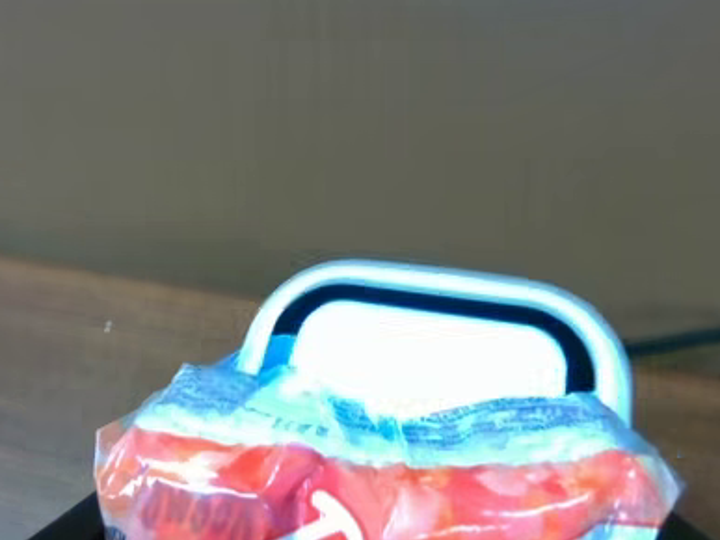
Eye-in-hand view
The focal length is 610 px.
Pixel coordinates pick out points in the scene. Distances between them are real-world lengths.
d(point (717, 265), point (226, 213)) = 20.2cm.
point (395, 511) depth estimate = 6.5cm.
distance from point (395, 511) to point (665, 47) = 17.0cm.
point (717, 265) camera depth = 21.6cm.
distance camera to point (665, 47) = 17.7cm.
